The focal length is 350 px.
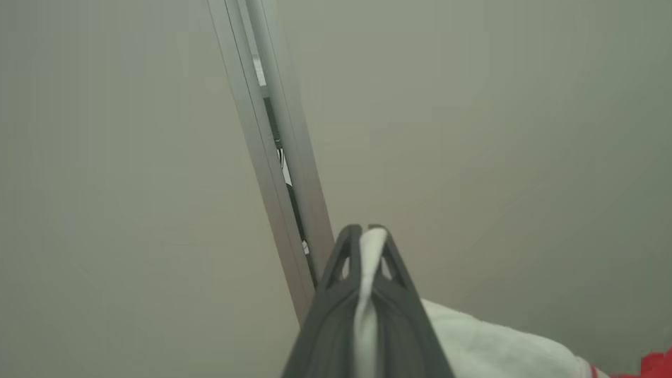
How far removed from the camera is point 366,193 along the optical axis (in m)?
0.467

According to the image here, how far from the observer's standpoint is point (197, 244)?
1.328 ft

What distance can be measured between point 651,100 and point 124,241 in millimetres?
872

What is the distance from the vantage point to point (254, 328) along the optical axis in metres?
0.428

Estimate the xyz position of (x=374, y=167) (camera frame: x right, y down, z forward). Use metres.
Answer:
(0.052, -0.028, 0.467)

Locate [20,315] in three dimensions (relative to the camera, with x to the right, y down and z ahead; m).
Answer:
(-0.322, 0.129, 0.360)

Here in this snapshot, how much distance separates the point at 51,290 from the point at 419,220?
0.435m

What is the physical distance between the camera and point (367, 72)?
45.2 centimetres

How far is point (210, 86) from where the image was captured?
401mm

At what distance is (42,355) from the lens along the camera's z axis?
36.7cm

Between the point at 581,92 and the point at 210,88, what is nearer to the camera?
the point at 210,88

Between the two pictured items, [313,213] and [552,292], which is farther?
[552,292]

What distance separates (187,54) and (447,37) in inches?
12.93

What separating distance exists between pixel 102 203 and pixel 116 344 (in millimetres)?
156

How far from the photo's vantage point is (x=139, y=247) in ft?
1.274

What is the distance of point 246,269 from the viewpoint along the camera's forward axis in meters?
0.421

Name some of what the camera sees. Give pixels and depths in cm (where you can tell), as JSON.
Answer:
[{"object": "slanted metal rail", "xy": [290, 119], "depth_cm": 43.7}, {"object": "garment", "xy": [504, 373]}]
